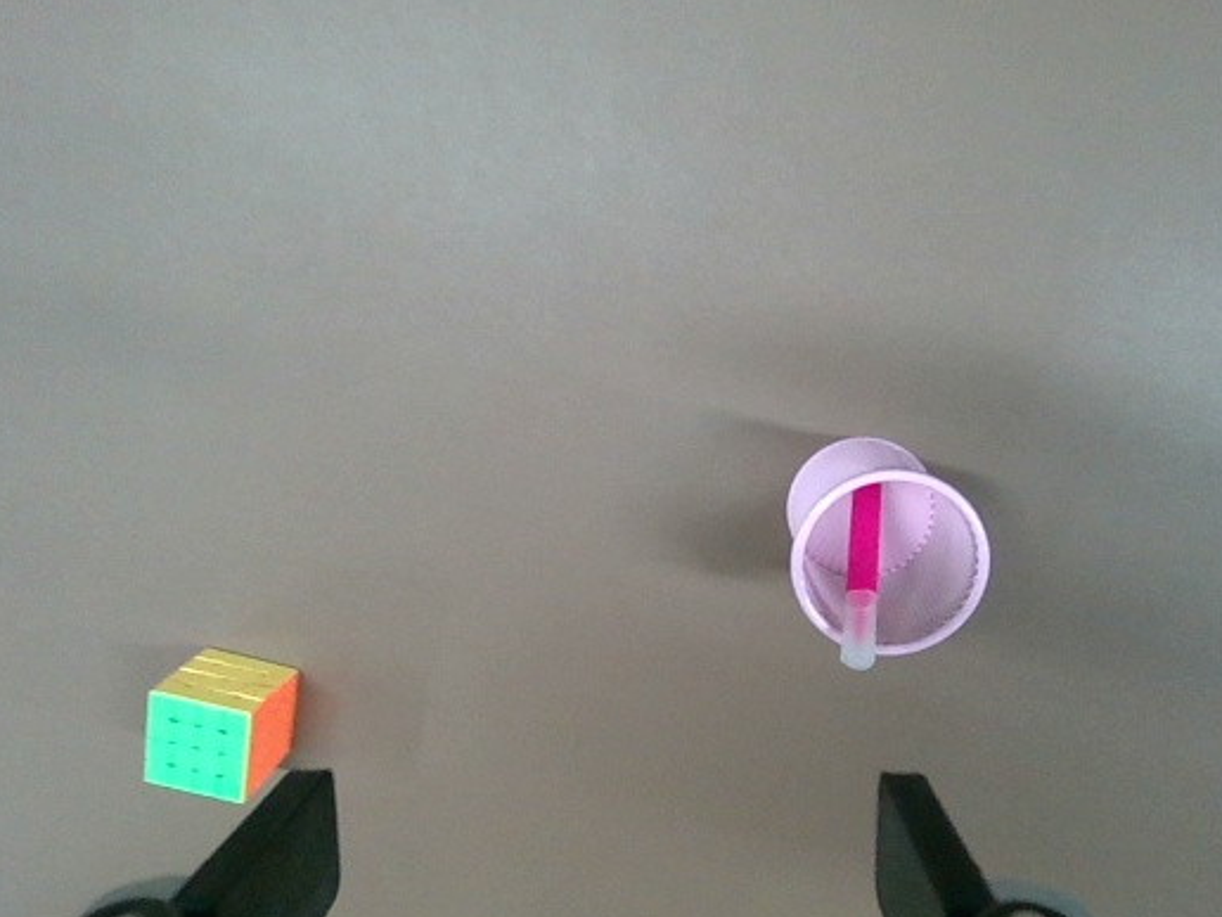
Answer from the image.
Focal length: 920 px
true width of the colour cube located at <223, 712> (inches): 3.2
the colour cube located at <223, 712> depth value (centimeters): 51.2
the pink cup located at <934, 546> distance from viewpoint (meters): 0.496
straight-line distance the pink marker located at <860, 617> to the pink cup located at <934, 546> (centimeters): 9.0
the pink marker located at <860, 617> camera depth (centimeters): 43.0
